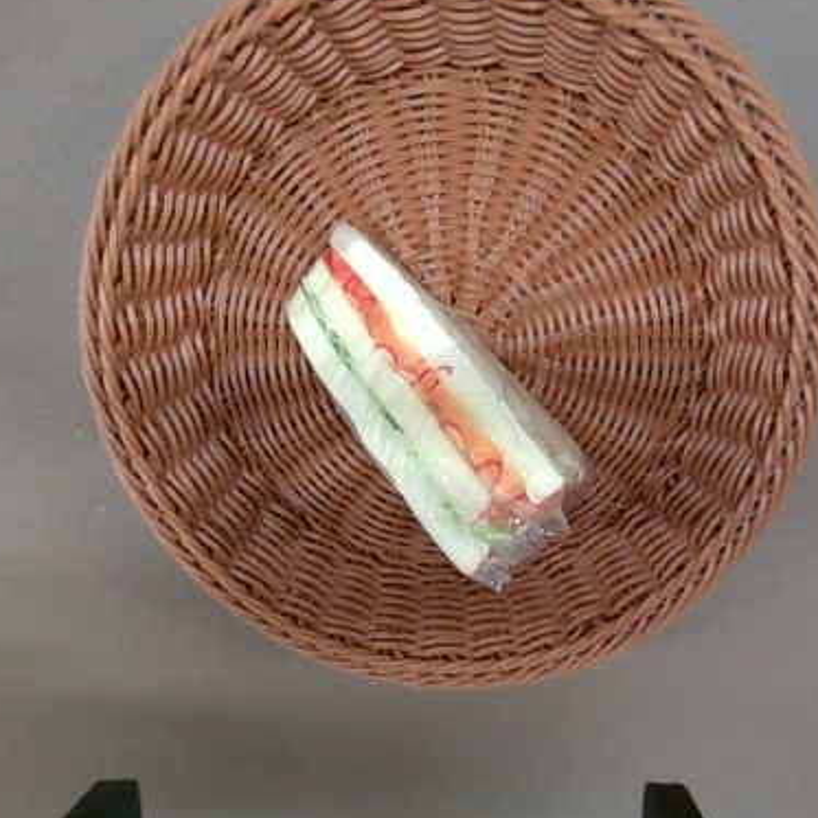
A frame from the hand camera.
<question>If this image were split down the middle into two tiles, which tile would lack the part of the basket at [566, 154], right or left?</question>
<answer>Left.</answer>
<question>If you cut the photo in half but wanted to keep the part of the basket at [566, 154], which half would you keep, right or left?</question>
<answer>Right.</answer>
